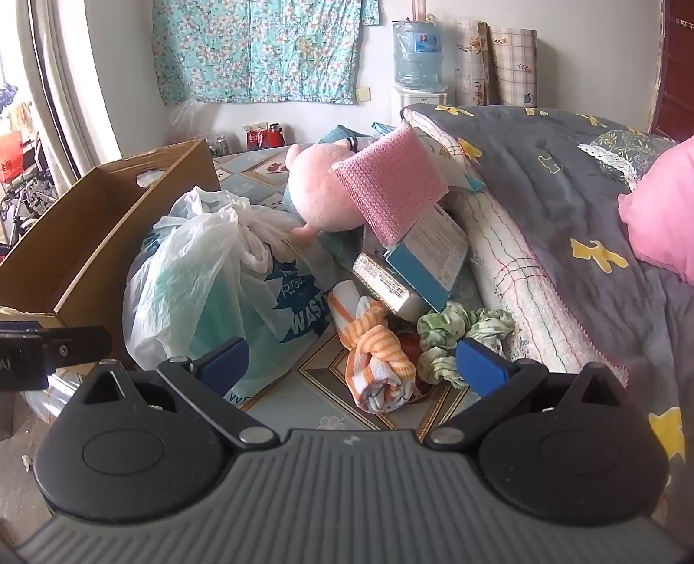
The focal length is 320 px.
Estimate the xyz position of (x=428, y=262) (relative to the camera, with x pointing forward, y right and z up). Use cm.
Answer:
(31.5, 7.5, 0.7)

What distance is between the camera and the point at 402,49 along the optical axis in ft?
4.68

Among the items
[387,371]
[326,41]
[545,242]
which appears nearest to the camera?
[387,371]

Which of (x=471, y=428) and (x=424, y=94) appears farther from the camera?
(x=424, y=94)

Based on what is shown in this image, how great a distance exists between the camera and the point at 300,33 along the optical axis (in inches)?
55.82

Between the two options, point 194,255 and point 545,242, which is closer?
point 194,255

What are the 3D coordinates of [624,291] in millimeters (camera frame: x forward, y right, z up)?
(269, 308, -25)

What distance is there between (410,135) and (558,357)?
0.837 ft

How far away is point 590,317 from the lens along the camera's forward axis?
24.6 centimetres

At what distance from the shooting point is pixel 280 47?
1.46m

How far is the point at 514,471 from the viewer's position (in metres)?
0.04

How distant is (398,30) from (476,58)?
455 mm

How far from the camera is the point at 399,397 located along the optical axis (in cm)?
24.1

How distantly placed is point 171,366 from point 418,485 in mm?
71

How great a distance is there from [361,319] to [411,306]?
0.05 meters

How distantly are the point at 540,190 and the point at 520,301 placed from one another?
0.26 m

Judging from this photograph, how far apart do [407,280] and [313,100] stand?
1.71 metres

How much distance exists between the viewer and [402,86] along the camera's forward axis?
5.099 feet

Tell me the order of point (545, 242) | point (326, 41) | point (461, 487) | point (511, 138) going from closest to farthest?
point (461, 487) < point (545, 242) < point (511, 138) < point (326, 41)

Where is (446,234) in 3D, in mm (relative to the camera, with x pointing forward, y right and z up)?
(359, 107, 40)

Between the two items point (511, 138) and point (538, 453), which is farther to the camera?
point (511, 138)

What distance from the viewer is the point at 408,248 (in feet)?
1.01

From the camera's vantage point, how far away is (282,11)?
1.32 meters
